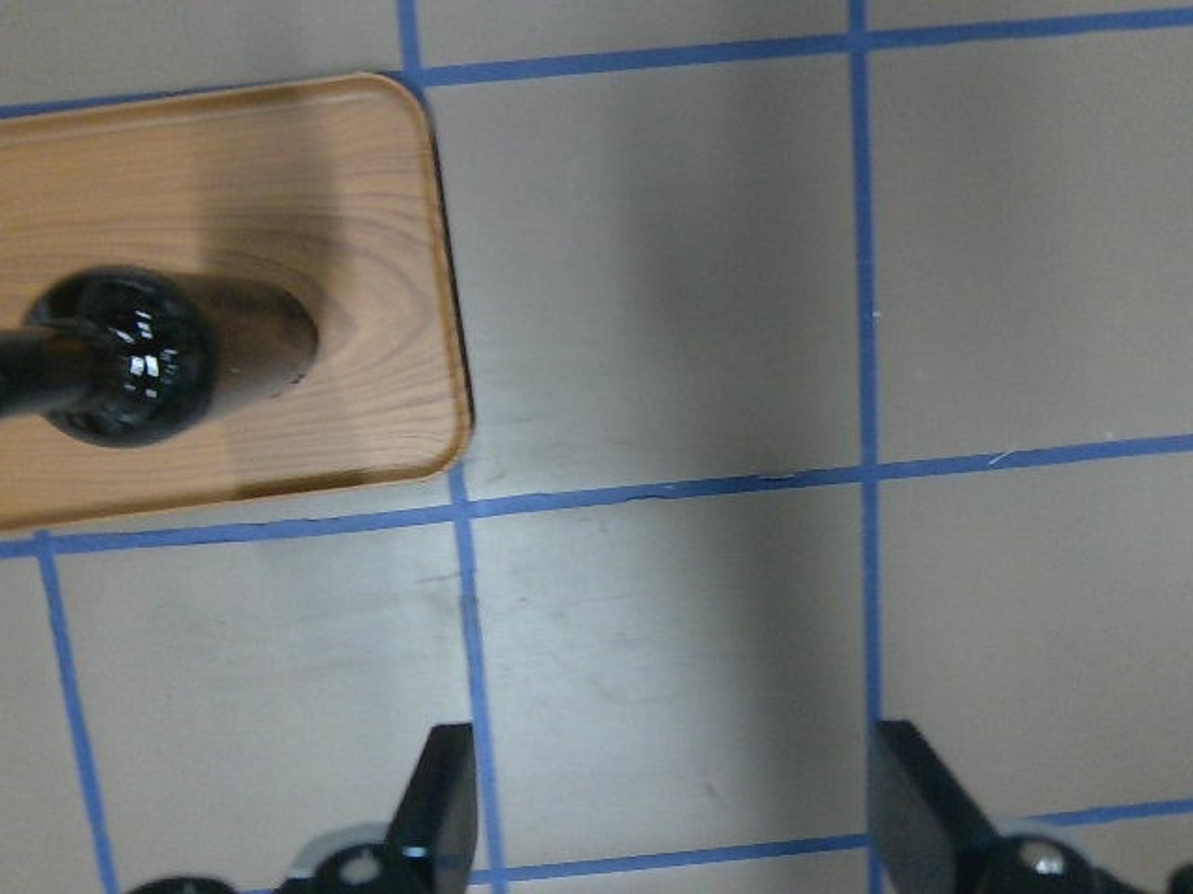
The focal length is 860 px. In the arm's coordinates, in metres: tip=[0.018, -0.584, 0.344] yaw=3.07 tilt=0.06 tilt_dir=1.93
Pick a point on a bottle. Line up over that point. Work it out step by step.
Bottle: at (125, 354)
Spot straight below the gripper: (609, 456)
Offset right in the picture ≈ -0.179 m
Offset up in the picture ≈ 0.069 m
Picture right, in the arm's axes = (cos(yaw), sin(yaw)) = (cos(3.07), sin(3.07)) = (-0.997, 0.072)
Picture up, in the arm's axes = (-sin(yaw), cos(yaw)) = (-0.072, -0.997)
Move = offset right × picture right + offset up × picture up = -0.179 × (-0.997, 0.072) + 0.069 × (-0.072, -0.997) = (0.173, -0.082) m
Goal = tip + move = (0.018, -0.584) + (0.173, -0.082) = (0.191, -0.666) m
Length of the move = √(0.173² + (-0.082)²) = 0.191 m
Lined up already (within 0.02 m)? 0.191 ≥ 0.02, so no
